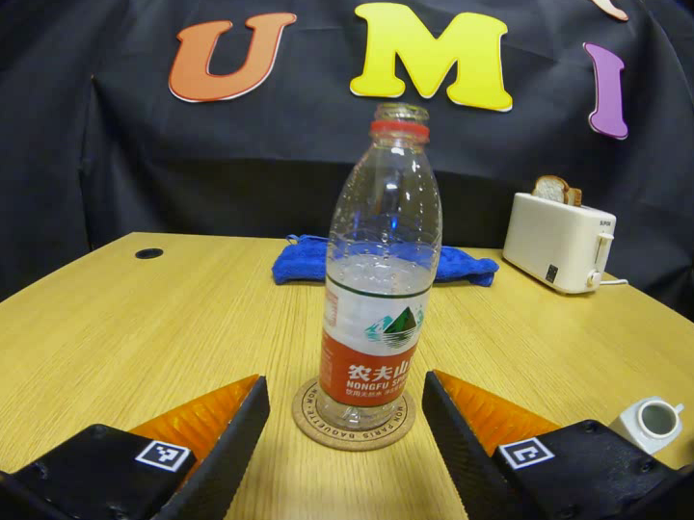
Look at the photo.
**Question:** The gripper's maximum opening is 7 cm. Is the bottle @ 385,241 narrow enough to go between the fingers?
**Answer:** yes

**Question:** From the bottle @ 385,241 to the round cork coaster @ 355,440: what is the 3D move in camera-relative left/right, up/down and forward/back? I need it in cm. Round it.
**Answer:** 1 cm to the left; 14 cm down; 3 cm forward

